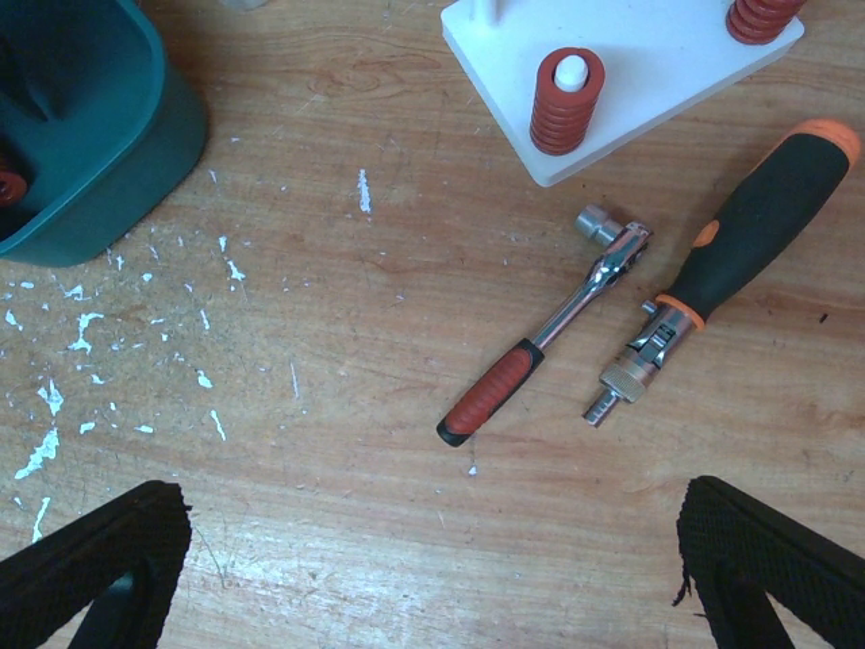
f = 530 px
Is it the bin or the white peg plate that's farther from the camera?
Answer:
The bin
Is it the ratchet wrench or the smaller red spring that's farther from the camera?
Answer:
The ratchet wrench
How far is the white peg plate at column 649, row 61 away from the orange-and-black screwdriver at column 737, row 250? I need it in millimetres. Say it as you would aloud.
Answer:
One hundred sixteen millimetres
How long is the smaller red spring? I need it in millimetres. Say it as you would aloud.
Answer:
Fifty-six millimetres
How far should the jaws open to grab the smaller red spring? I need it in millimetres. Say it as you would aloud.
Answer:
Twenty-nine millimetres
